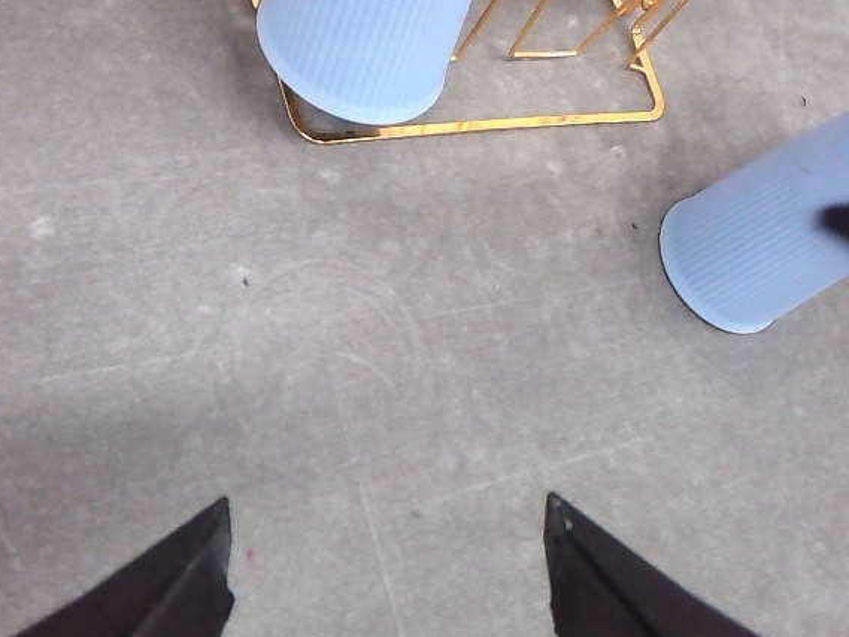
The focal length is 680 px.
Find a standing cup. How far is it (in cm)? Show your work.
Location: (758, 245)
Opposite edges: (742, 167), (814, 294)
Size in the image = sqrt((814 - 742)^2 + (294 - 167)^2) = 146 px
Real size: about 7.3 cm
Depth = focal length * real size / size in the image = 680 * 7.3 / 146 = 34.0 cm
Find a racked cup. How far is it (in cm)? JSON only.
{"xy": [364, 49], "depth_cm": 25.7}
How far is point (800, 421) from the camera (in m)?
0.37
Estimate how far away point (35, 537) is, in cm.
23.6
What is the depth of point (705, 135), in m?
0.42
